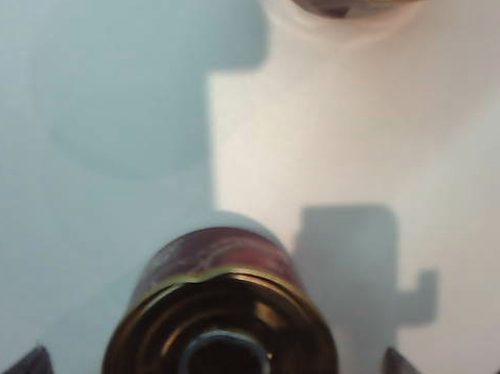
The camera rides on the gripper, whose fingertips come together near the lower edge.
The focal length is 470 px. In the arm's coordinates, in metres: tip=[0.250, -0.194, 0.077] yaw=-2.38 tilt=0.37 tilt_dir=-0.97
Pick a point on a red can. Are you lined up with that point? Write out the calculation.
Red can: pixel (220, 340)
Going straight down, the gripper lands at: (216, 336)
Offset right in the image ≈ 0.001 m
Offset up in the image ≈ -0.001 m
Image right, in the arm's axes = (cos(yaw), sin(yaw)) = (cos(-2.38), sin(-2.38)) = (-0.724, -0.690)
Image up, in the arm's axes = (-sin(yaw), cos(yaw)) = (0.690, -0.724)
Move = offset right * image right + offset up * image up = 0.001 * (-0.724, -0.690) + (-0.001) * (0.690, -0.724) = (-0.001, 0.000) m
Target = tip + move = (0.250, -0.194) + (-0.001, 0.000) = (0.249, -0.194) m
Distance to move = sqrt((-0.001)^2 + 0.000^2) = 0.001 m
Lined up (within 0.02 m)? 0.001 < 0.02, so yes
